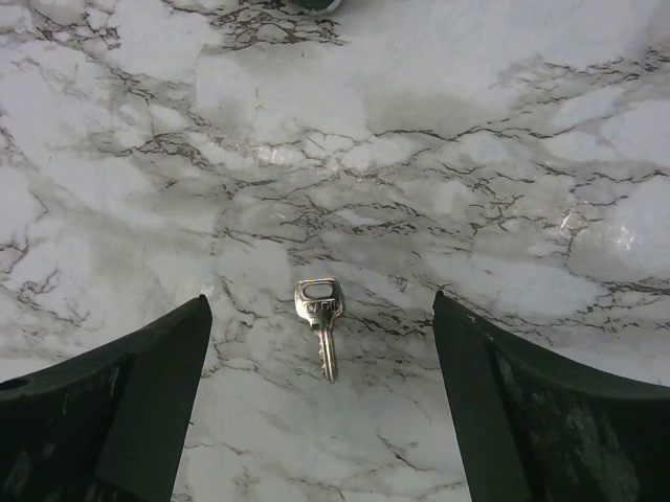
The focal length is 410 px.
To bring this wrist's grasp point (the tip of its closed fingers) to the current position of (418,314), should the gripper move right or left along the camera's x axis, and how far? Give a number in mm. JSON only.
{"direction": "right", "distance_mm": 45}

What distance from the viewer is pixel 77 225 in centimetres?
23.4

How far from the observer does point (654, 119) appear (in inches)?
6.66

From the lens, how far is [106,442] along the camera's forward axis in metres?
0.083

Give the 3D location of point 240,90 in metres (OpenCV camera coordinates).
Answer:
(-0.049, -0.082, 0.206)

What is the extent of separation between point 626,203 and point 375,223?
0.108 m

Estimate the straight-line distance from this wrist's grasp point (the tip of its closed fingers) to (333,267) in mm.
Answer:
56

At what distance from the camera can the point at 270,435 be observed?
0.720 feet

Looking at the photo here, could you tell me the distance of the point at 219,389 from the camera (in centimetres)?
22.3

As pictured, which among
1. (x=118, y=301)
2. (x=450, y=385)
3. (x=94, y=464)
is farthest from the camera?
(x=118, y=301)

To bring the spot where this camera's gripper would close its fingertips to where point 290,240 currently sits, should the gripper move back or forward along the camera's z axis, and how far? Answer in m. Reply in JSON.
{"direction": "forward", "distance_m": 0.058}

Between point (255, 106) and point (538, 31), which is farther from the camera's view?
point (255, 106)

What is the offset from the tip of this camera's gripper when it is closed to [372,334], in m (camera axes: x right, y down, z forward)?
(0.023, 0.020, 0.053)

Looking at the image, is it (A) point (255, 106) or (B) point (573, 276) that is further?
(A) point (255, 106)

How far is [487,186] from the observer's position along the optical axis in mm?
185

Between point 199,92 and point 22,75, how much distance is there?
0.113 m

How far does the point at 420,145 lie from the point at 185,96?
124mm

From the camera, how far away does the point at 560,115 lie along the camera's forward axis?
0.579 feet

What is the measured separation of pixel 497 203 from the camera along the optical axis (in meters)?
0.185

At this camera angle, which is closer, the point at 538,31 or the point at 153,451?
the point at 153,451

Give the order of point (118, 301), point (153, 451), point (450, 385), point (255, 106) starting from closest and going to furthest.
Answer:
point (153, 451) < point (450, 385) < point (255, 106) < point (118, 301)

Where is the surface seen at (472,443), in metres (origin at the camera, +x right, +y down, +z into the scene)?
(0.036, 0.051, 0.109)

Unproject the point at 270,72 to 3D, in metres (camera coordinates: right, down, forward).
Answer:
(-0.033, -0.089, 0.202)

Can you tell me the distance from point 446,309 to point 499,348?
4.1cm

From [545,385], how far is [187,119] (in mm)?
205

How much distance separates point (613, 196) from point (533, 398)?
13.9 cm

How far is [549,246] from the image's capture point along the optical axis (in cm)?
18.2
